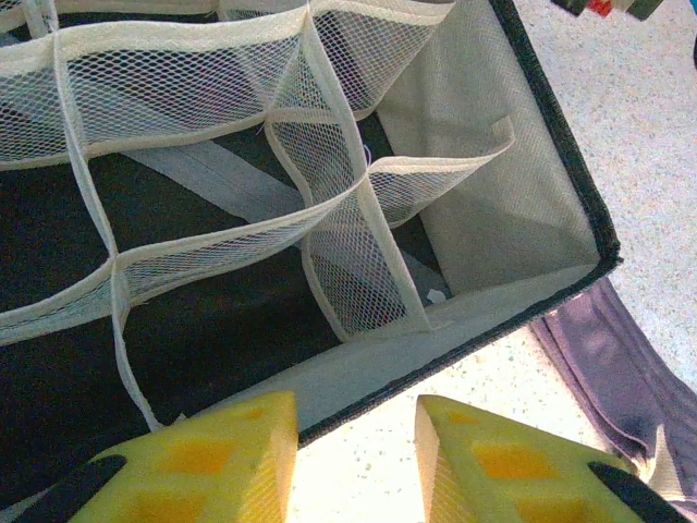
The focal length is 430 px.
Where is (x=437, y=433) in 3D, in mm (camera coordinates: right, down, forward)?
(15, 29, 71)

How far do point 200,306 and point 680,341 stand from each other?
14.31 inches

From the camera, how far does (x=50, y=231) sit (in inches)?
6.77

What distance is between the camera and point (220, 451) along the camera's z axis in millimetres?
69

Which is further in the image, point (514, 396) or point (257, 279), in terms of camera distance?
point (514, 396)

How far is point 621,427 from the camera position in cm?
27.0

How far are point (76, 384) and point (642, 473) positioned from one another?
316 millimetres

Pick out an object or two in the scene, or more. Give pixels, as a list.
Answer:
- mesh-divided fabric organizer [501,207]

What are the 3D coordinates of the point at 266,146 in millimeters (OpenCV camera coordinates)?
(-41, -57, 212)

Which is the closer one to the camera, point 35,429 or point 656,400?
point 35,429

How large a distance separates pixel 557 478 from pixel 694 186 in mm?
461

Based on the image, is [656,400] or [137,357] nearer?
[137,357]

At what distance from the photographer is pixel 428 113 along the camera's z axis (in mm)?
208

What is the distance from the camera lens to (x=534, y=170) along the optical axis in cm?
16.6

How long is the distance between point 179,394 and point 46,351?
0.05 metres

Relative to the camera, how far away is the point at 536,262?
0.18m

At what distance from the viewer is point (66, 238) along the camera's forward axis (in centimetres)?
17.4

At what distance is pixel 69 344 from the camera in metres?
0.16
